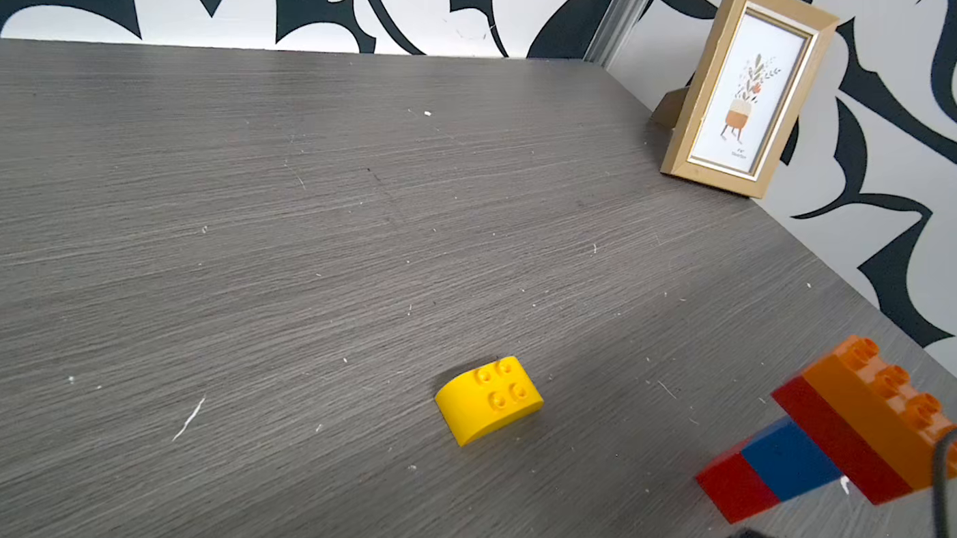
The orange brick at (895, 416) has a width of 3 centimeters.
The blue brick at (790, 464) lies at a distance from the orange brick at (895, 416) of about 5 centimeters.
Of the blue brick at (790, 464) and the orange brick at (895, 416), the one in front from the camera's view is the orange brick.
